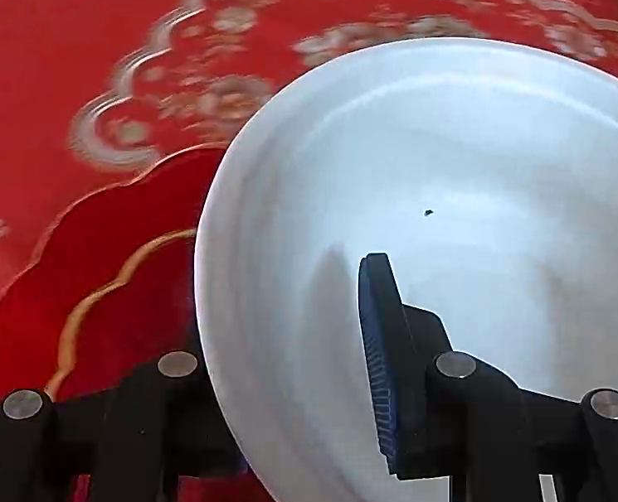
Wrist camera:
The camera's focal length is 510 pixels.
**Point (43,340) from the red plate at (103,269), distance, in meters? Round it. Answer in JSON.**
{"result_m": 0.03}

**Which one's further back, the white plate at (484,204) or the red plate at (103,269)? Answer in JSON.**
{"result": "red plate"}

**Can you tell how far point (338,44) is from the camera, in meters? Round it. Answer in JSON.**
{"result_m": 0.30}

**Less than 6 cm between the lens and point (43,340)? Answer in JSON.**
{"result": false}

